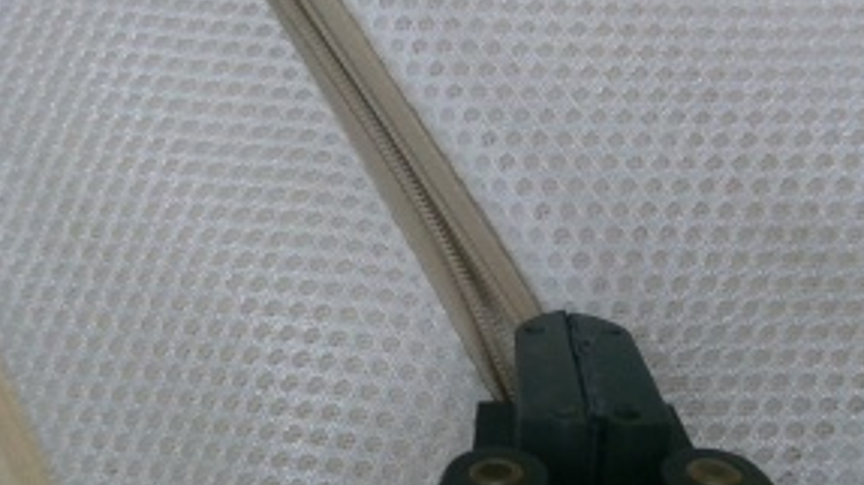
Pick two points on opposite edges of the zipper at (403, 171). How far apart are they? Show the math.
Physical span ≈ 1.3 cm
Opposite edges: (377, 186), (440, 151)
Span in the image = √((440 - 377)² + (186 - 151)²) = 72 px
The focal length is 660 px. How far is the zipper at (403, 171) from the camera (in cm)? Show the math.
Depth = focal length · physical span / span in the image = 660 · 1.3 / 72 = 11.9 cm
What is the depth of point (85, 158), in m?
0.125
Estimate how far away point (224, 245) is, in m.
0.121
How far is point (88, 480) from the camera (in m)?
0.117
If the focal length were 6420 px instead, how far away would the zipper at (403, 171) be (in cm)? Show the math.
Depth = focal length · physical span / span in the image = 6420 · 1.3 / 72 = 115.9 cm
